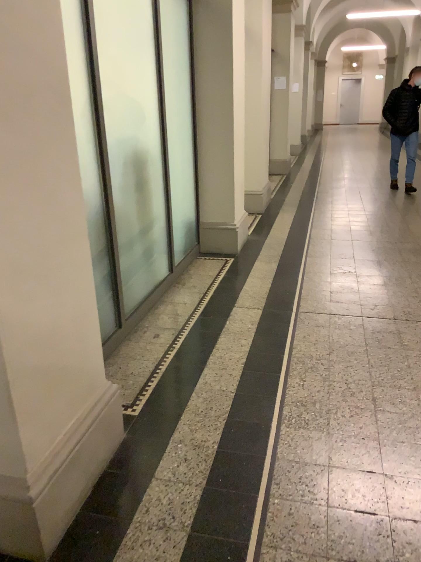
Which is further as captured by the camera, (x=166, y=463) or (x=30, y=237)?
(x=166, y=463)

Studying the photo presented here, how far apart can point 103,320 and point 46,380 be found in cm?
119

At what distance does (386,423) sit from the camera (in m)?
2.02

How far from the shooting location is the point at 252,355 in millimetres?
2625

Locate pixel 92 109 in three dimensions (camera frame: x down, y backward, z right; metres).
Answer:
(-0.78, -2.21, -0.56)

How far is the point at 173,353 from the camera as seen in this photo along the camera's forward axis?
8.71ft

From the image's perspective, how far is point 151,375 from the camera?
2434mm

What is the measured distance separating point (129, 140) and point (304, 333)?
1.57m

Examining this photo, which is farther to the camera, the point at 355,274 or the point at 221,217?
the point at 221,217

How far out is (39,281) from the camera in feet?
4.58

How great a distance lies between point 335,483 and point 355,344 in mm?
1109

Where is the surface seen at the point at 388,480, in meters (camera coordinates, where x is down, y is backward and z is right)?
(0.76, -1.72, 0.66)

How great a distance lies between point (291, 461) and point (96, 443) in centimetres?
76

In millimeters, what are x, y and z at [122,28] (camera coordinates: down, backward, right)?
(-1364, -2590, -481)

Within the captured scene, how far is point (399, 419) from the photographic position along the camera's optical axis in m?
2.04

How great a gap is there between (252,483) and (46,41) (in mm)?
1616

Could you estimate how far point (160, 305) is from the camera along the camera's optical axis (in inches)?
130

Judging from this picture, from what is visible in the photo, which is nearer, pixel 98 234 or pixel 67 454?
pixel 67 454

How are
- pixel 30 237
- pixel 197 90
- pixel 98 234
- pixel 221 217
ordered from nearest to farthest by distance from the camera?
1. pixel 30 237
2. pixel 98 234
3. pixel 197 90
4. pixel 221 217

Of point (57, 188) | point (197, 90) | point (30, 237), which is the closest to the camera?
point (30, 237)

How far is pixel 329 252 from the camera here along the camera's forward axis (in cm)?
438

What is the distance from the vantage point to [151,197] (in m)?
3.19

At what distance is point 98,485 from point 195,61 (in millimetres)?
3443
